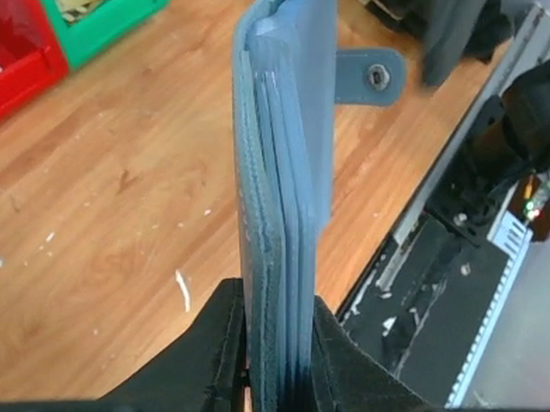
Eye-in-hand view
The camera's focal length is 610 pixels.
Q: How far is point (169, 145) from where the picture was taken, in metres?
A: Around 0.519 m.
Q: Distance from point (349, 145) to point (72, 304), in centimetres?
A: Around 30.0 cm.
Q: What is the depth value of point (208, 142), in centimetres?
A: Around 53.5 cm.
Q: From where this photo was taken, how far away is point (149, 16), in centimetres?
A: Around 53.3 cm.
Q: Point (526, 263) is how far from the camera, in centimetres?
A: Around 62.3 cm.
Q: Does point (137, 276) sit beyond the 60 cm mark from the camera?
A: Nope.
